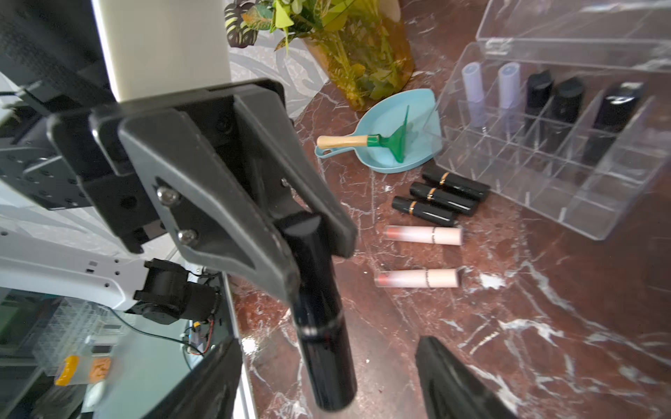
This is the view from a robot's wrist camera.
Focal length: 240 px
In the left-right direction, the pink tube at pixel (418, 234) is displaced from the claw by eleven centimetres right.
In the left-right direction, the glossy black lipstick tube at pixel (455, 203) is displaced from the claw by fifteen centimetres right.
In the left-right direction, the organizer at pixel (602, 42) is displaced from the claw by twenty-one centimetres right.
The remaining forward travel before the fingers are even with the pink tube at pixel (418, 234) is eighteen centimetres.
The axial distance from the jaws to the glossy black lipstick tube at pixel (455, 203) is nineteen centimetres.
